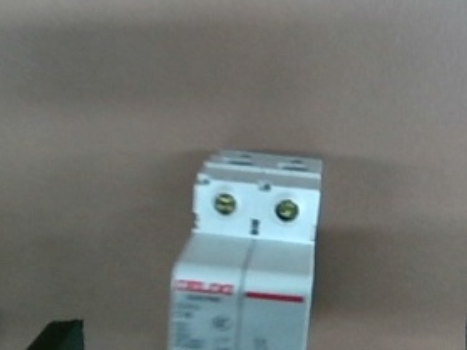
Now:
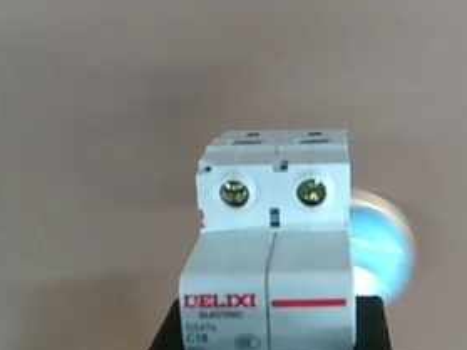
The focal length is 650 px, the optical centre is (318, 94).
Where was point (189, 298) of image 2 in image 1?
moved
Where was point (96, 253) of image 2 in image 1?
out of view
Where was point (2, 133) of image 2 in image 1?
[120, 246]
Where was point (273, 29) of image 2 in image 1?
out of view
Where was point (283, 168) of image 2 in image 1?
moved
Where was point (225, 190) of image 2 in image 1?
moved
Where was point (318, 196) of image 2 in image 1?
moved
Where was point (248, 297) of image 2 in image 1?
moved
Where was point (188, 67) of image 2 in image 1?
[432, 172]
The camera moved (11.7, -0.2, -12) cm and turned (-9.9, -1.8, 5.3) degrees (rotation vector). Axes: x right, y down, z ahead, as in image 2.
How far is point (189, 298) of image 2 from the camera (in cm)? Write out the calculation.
Match in image 1: it moved, so can't triangulate
Estimated depth ~ 13.2 cm
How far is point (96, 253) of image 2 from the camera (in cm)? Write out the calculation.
Match in image 1: out of view, so can't triangulate
Estimated depth ~ 38.7 cm
